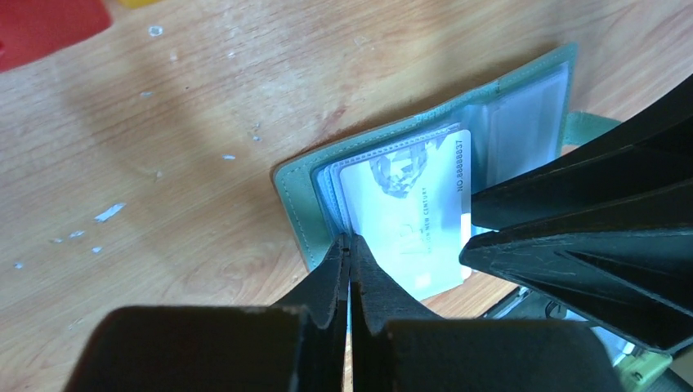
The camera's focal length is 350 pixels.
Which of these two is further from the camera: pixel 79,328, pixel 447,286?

pixel 447,286

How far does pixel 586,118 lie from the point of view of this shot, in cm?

~18.9 cm

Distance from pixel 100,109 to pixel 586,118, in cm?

~21.7 cm

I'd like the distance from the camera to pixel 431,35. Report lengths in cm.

~13.2 cm

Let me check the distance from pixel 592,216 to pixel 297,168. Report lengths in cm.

~10.2 cm

